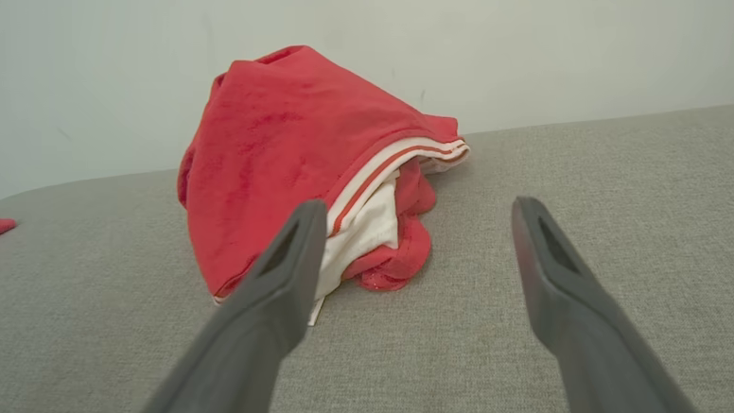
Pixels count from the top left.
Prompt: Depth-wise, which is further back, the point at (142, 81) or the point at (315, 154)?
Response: point at (142, 81)

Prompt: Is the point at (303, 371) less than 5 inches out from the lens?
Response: Nope

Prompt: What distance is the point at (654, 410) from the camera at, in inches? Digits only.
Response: 2.2

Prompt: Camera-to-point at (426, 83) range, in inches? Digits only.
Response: 24.0

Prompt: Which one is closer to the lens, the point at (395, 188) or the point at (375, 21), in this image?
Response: point at (395, 188)

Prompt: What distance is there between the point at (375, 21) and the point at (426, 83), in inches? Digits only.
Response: 4.0

